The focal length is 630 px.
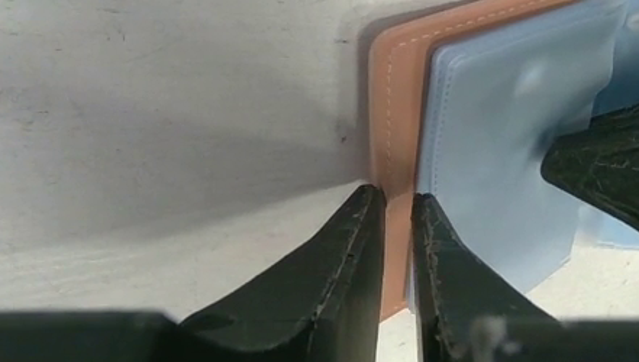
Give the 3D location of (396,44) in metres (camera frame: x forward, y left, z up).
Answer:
(0.128, -0.016, 0.028)

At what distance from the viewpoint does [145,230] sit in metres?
0.143

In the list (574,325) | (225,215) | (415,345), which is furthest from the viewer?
(415,345)

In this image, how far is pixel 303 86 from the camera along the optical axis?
13.3 centimetres

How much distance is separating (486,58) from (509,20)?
0.013 meters

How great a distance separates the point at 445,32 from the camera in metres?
0.132

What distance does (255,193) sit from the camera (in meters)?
0.149

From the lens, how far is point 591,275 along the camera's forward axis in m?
0.259

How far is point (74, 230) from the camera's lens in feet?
0.447

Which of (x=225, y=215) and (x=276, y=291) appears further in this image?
(x=225, y=215)

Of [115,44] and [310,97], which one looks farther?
[310,97]

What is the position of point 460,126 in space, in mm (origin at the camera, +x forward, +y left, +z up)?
(146, -33, 13)

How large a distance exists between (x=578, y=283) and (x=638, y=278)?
0.050m

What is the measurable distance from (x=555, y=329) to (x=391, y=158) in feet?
0.384

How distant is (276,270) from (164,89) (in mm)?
45

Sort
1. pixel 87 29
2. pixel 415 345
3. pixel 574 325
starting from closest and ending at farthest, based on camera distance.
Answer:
1. pixel 574 325
2. pixel 87 29
3. pixel 415 345

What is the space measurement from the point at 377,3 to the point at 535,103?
54 mm

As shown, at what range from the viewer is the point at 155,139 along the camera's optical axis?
0.422 ft

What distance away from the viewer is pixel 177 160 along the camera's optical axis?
13.4 centimetres

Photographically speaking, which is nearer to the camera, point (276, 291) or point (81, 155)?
point (276, 291)

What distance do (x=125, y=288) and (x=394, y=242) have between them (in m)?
0.067

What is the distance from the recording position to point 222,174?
141 millimetres

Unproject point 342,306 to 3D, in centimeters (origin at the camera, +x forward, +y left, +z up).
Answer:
(8.6, -0.3, -1.7)
